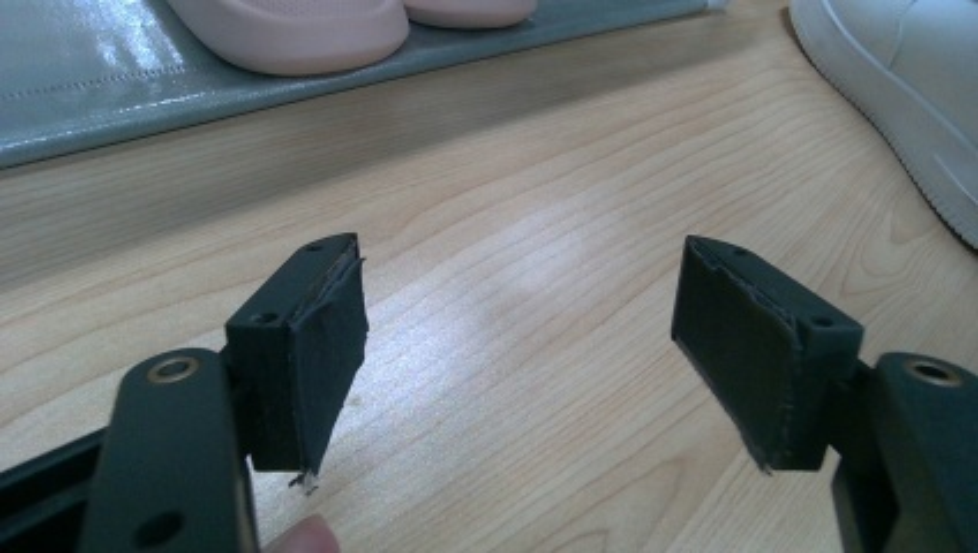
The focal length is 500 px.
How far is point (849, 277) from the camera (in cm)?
25.3
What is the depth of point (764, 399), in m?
0.082
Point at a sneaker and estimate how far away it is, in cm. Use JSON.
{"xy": [891, 49], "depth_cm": 32.9}
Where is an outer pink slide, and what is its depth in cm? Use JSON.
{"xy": [280, 38], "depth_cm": 18.3}
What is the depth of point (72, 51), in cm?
18.5
